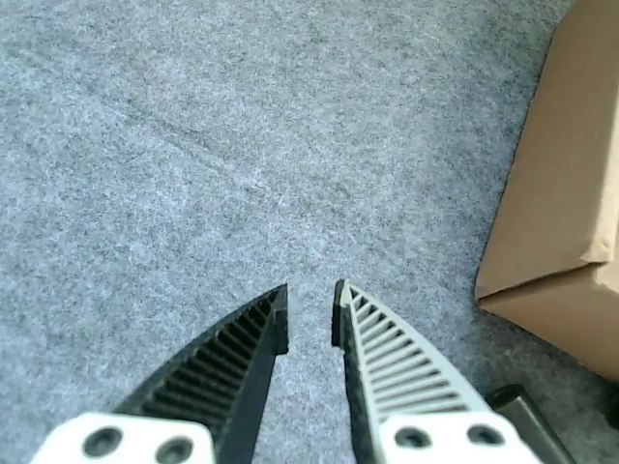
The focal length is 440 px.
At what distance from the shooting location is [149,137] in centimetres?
18.5

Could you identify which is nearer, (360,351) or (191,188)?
(360,351)

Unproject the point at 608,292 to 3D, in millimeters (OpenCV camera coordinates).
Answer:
(87, 18, 128)

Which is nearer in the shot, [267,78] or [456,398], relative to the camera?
[456,398]

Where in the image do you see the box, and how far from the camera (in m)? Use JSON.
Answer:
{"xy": [561, 193], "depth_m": 0.154}

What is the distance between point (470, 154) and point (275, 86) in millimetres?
98

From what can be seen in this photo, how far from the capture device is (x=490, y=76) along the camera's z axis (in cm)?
22.9

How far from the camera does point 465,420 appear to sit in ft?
0.25

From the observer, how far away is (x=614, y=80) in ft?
0.51

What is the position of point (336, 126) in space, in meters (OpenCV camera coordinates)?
(0.013, -0.049, 0.203)

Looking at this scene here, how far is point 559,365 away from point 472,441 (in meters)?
0.13

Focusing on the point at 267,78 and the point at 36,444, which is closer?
the point at 36,444

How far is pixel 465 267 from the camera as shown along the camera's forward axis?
19.0 centimetres

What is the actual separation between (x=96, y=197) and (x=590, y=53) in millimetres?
214

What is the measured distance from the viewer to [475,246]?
194mm

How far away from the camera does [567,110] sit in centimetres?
18.2

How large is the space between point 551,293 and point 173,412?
12.2 cm

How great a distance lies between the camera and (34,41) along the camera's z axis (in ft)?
0.62
